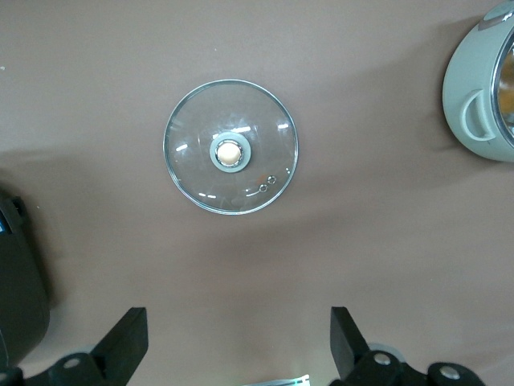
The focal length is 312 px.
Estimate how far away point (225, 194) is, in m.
0.585
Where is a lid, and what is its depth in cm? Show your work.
Position in the image: (193, 145)
Opposite edges: (230, 80), (230, 215)
Size in pixels = 215 − 80 = 135 px
True size ≈ 24.1 cm
Depth = focal length × true size / size in pixels = 312 × 24.1 / 135 = 55.7 cm
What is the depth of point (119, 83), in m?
0.537
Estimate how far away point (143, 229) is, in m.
0.600
